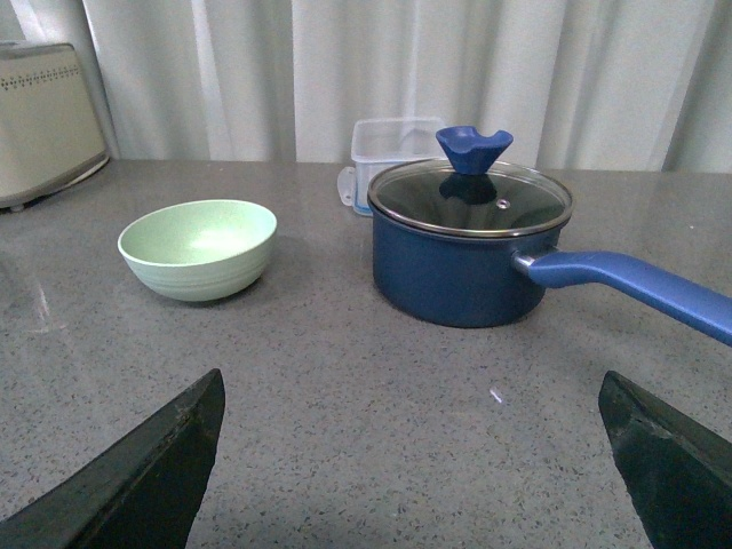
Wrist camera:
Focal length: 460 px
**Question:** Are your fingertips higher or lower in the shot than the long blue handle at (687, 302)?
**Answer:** lower

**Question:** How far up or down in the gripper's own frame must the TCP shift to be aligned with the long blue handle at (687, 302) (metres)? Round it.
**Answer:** down 0.06 metres

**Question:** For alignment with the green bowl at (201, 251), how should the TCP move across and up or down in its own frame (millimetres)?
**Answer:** left 170 millimetres, down 128 millimetres

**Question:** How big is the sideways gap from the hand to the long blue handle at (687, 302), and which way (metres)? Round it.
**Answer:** right 0.16 metres

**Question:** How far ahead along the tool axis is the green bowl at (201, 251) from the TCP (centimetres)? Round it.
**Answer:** 32 centimetres

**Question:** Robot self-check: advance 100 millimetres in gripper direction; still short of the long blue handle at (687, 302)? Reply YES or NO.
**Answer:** YES

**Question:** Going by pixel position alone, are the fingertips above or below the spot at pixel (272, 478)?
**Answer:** above

